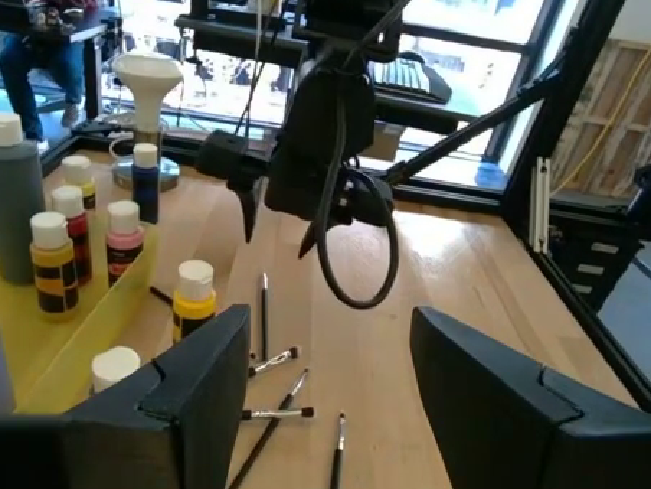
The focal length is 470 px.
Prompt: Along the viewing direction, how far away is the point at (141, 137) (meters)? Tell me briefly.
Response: Roughly 0.639 m from the viewpoint.

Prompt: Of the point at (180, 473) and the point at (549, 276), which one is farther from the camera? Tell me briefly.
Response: Farther: the point at (549, 276)

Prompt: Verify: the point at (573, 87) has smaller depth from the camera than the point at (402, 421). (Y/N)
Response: N.

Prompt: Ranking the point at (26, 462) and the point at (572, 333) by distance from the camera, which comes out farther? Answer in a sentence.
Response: The point at (572, 333) lies farther out.

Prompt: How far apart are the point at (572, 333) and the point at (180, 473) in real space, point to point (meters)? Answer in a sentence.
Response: They're about 0.595 m apart.

